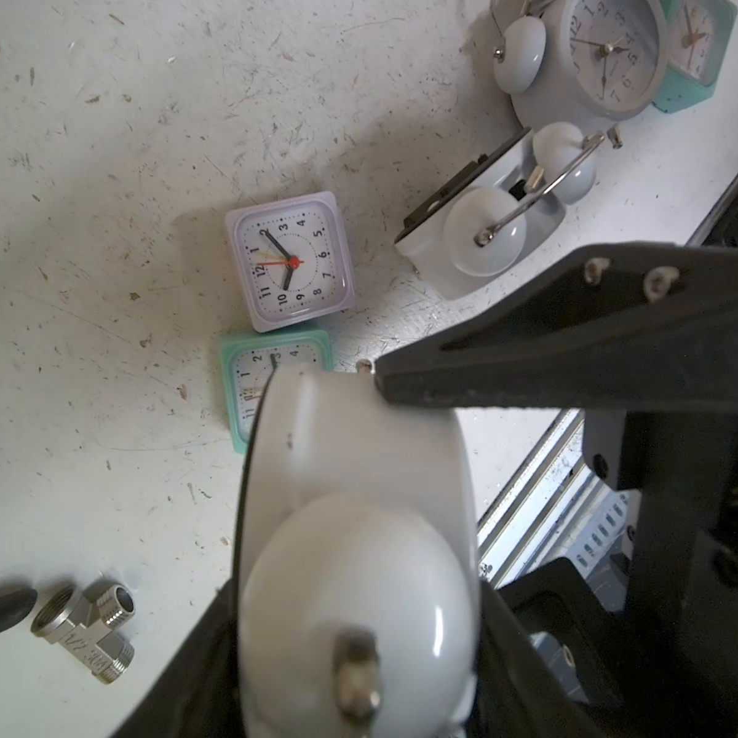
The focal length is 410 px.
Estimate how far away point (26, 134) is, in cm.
19.4
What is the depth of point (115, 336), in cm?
22.0
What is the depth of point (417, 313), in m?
0.276
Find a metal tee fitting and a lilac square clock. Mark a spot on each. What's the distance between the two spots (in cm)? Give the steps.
Metal tee fitting: at (85, 624), depth: about 21.9 cm
Lilac square clock: at (289, 262), depth: about 21.9 cm
Difference across the image: about 21.1 cm
Depth difference = 21.9 - 21.9 = 0.0 cm
Straight-line distance = sqrt(difference across the image^2 + depth difference^2) = sqrt(21.1^2 + 0.0^2) = 21.1 cm
